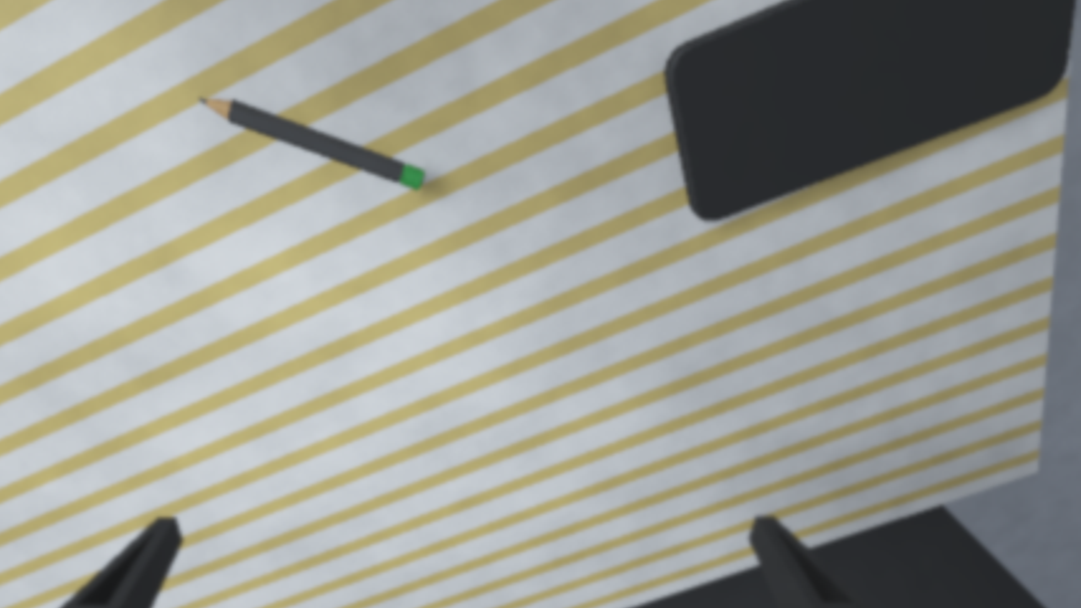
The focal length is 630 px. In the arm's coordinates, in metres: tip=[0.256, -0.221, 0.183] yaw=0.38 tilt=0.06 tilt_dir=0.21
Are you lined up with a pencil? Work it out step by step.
Pencil: pixel (317, 143)
Spot straight below the gripper: (440, 205)
Gap right in the picture ≈ -0.050 m
Gap up in the picture ≈ 0.029 m
Picture right, in the arm's axes = (cos(yaw), sin(yaw)) = (cos(0.38), sin(0.38)) = (0.929, 0.371)
Picture up, in the arm's axes = (-sin(yaw), cos(yaw)) = (-0.371, 0.929)
Move = gap right × picture right + gap up × picture up = -0.050 × (0.929, 0.371) + 0.029 × (-0.371, 0.929) = (-0.057, 0.008) m
Target = tip + move = (0.256, -0.221) + (-0.057, 0.008) = (0.199, -0.213) m
Length of the move = √((-0.057)² + 0.008²) = 0.058 m
Lined up (within 0.02 m)? 0.058 ≥ 0.02, so no
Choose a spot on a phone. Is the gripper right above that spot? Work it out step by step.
Phone: pixel (879, 57)
Spot straight below the gripper: (440, 205)
Gap right in the picture ≈ 0.177 m
Gap up in the picture ≈ 0.060 m
Picture right, in the arm's axes = (cos(yaw), sin(yaw)) = (cos(0.38), sin(0.38)) = (0.929, 0.371)
Picture up, in the arm's axes = (-sin(yaw), cos(yaw)) = (-0.371, 0.929)
Move = gap right × picture right + gap up × picture up = 0.177 × (0.929, 0.371) + 0.060 × (-0.371, 0.929) = (0.142, 0.121) m
Target = tip + move = (0.256, -0.221) + (0.142, 0.121) = (0.398, -0.100) m
Length of the move = √(0.142² + 0.121²) = 0.187 m
Lined up (within 0.02 m)? 0.187 ≥ 0.02, so no
